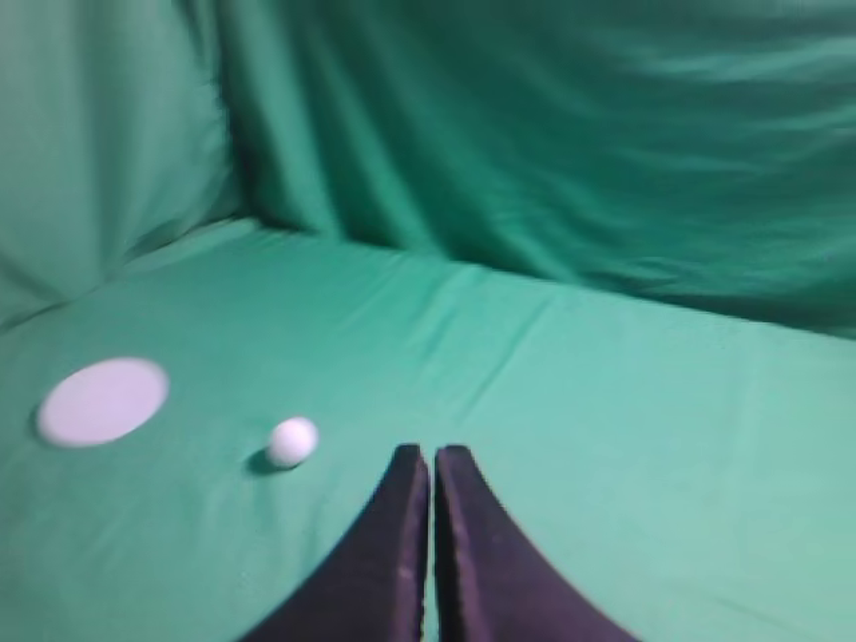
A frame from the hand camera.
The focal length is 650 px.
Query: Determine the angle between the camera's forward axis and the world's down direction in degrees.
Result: Roughly 56 deg
